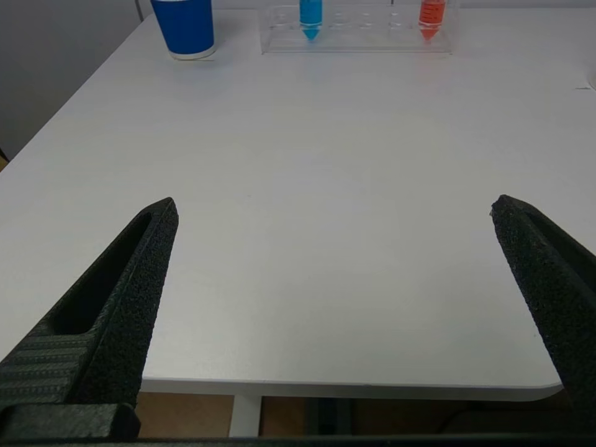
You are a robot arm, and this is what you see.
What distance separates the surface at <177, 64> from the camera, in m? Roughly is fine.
Maybe 0.50 meters.
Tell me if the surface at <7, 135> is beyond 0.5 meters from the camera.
yes
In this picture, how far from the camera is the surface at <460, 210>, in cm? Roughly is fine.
Depth: 30 centimeters.
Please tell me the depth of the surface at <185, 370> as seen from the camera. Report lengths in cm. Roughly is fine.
Looks like 22 centimeters.
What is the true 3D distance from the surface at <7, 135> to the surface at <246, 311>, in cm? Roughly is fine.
Straight line: 96 centimeters.
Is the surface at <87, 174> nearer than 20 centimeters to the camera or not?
no
